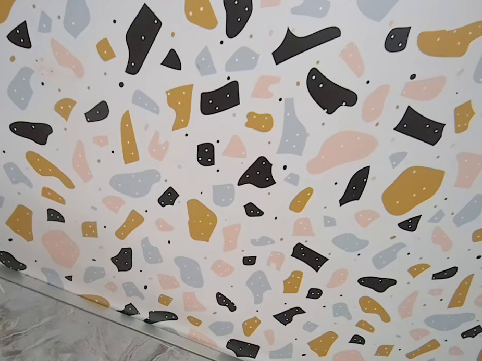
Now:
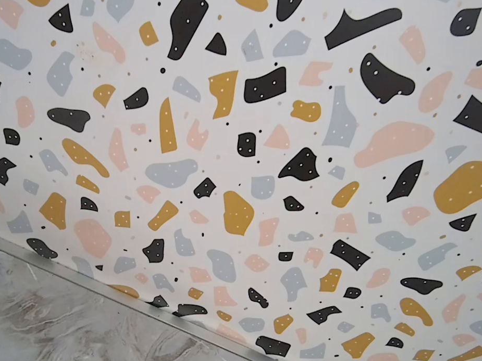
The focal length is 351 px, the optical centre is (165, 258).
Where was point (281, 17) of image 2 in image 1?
[230, 34]
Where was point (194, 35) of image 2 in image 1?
[149, 51]
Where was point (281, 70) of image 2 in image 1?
[234, 84]
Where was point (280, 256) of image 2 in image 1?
[244, 260]
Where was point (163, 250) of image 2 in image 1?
[131, 258]
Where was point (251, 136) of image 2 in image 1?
[210, 146]
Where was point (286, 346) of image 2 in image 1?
[255, 348]
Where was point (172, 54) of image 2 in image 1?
[129, 69]
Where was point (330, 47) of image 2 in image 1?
[277, 62]
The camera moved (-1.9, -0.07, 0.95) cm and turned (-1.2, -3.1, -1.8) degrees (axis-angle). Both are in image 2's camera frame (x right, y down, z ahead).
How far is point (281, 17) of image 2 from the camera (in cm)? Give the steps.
In image 1: (230, 34)
Lens distortion: small, but non-square pixels can throw off triangulation
Depth ≈ 32.6 cm
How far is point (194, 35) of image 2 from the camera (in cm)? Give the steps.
In image 1: (149, 51)
Lens distortion: small, but non-square pixels can throw off triangulation
Depth ≈ 34.5 cm
